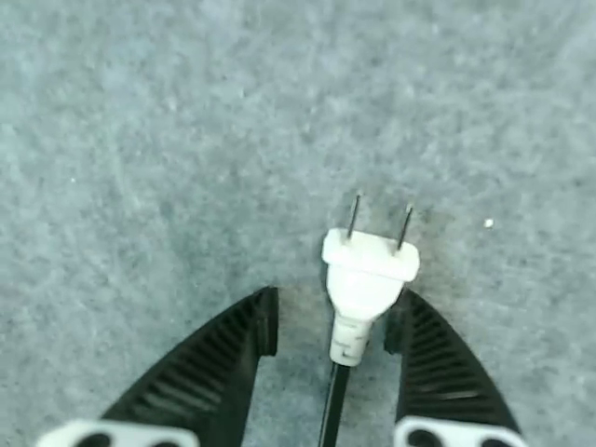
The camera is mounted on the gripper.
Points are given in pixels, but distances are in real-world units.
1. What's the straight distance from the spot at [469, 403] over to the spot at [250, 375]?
About 2.0 inches.
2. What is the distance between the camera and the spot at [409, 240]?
About 4.3 inches.
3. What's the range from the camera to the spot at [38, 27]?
About 4.4 inches.
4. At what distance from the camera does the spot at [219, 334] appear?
About 4.0 inches.
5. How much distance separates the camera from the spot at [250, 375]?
About 4.1 inches.
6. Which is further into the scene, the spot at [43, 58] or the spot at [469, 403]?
The spot at [43, 58].
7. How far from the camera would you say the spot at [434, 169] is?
About 4.0 inches.
